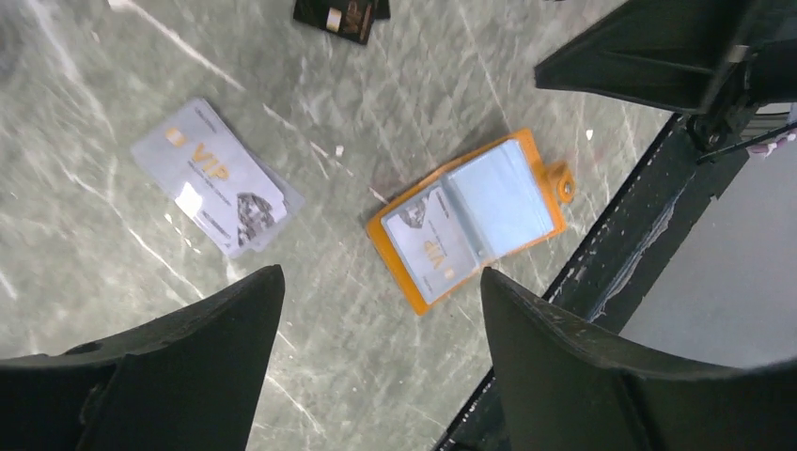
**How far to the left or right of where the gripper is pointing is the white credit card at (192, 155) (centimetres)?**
Best guess: 13.0 centimeters left.

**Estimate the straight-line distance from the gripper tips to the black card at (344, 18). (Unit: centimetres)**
Approximately 21.5 centimeters.

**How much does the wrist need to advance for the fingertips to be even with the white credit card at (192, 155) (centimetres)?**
Approximately 12.2 centimeters.

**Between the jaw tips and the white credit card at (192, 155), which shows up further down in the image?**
In the image, the jaw tips appear further down.

